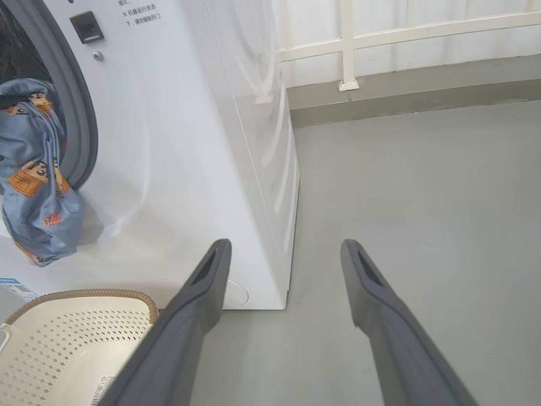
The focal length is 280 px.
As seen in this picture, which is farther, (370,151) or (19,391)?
(370,151)

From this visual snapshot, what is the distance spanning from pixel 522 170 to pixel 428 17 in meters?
0.56

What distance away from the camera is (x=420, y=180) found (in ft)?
2.10

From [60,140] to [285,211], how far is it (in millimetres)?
330

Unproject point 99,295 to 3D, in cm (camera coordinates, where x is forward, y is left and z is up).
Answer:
(42.0, 26.1, -14.2)

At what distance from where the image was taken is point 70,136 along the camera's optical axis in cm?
28.6

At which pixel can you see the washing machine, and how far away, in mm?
(169,141), 256 mm

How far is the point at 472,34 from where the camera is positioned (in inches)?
34.58

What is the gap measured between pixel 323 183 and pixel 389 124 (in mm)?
360

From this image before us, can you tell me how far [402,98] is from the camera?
885 mm

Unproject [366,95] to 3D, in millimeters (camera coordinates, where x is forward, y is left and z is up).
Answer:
(910, -321, 359)

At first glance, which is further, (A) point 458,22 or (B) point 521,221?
(A) point 458,22

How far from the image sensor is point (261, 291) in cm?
41.3

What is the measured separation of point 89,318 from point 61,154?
0.29m

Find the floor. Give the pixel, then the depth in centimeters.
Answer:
[452, 198], 57.1 centimeters

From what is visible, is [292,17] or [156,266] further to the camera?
[292,17]

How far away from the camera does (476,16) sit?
2.631ft

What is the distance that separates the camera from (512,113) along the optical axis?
30.75 inches

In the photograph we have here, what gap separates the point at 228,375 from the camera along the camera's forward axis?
402 mm
